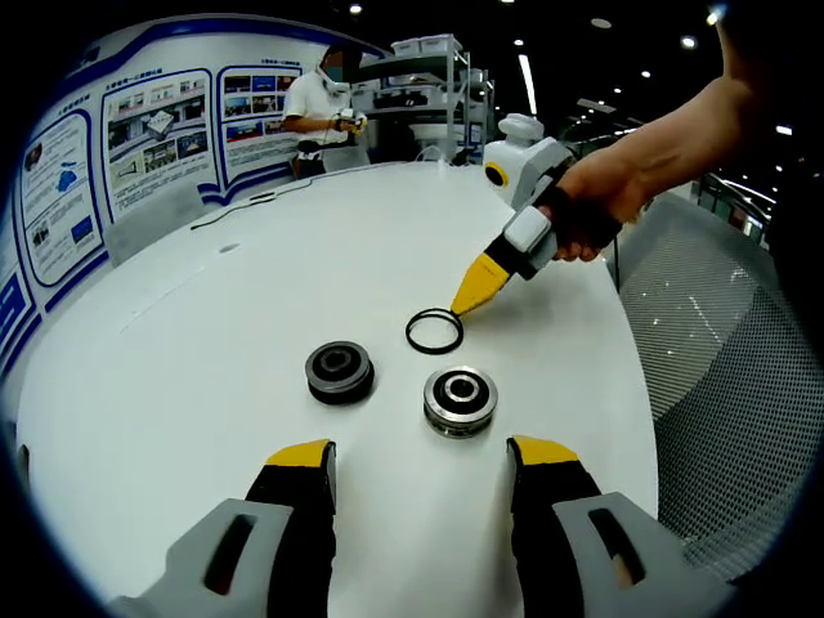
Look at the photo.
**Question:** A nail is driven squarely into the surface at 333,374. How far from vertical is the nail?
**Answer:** 13 degrees

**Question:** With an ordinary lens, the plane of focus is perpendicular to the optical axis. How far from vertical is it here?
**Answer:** 35 degrees

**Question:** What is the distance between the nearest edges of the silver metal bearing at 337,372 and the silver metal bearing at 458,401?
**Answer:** 3.3 cm

